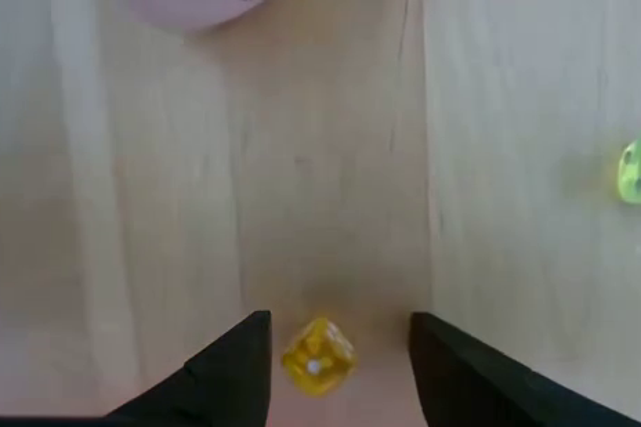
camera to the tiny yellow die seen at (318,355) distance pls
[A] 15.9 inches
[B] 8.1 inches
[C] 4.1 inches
C
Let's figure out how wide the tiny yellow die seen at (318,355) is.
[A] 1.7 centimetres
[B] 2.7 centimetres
A
